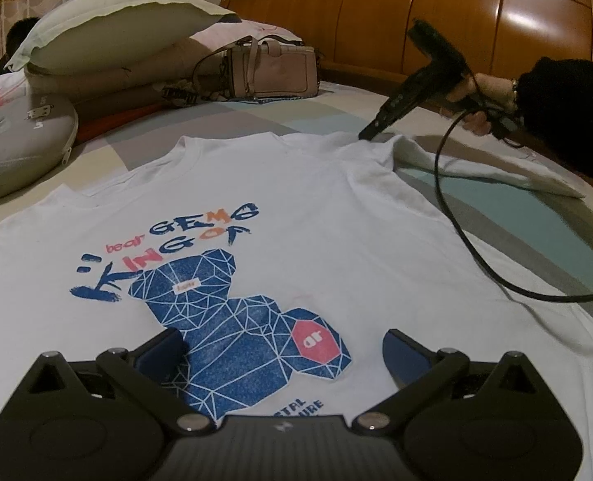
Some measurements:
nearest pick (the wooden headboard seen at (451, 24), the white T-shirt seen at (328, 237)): the white T-shirt
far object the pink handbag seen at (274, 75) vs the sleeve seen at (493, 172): the pink handbag
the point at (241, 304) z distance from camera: 16.1 centimetres
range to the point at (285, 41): 61.0 centimetres
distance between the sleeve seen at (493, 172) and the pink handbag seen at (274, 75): 49.6 centimetres
